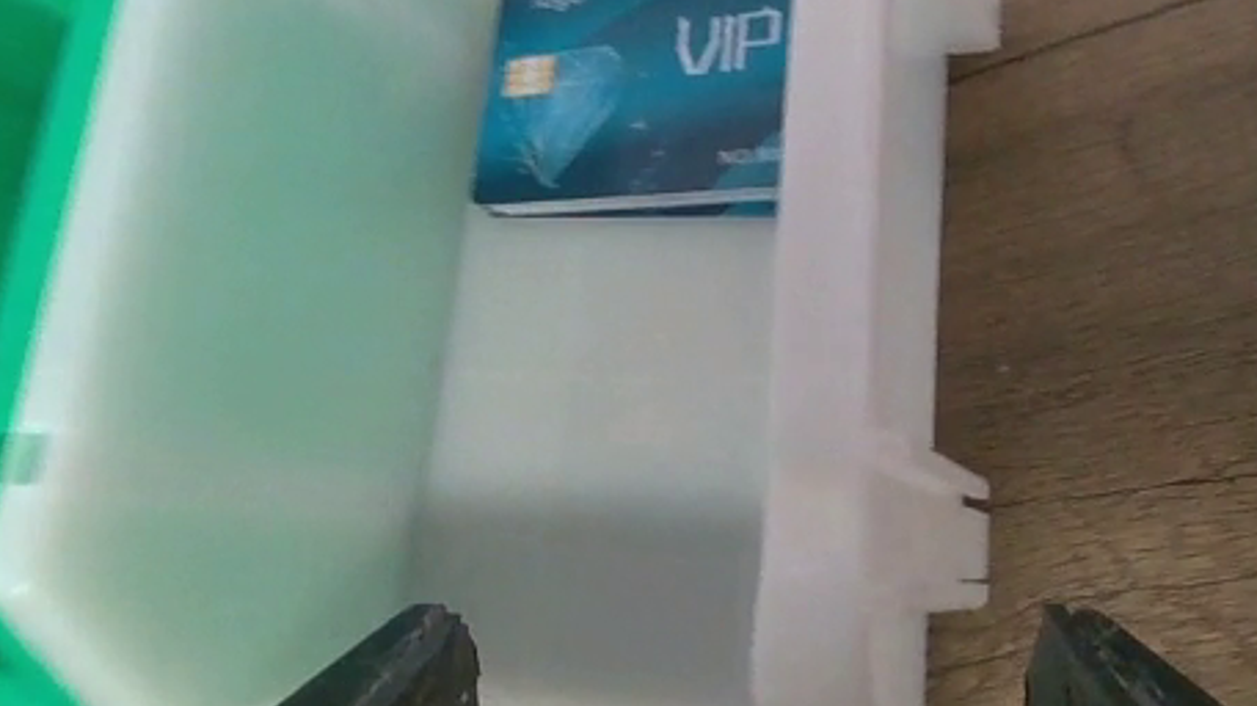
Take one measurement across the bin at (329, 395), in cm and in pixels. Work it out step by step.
Real size ≈ 13.5 cm
Edge pixels: (49, 268), (937, 289)
Size in pixels = √((937 - 49)² + (289 - 268)²) = 888 px
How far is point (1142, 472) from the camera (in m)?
0.17
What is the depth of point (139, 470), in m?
0.15
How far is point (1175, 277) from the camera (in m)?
0.17
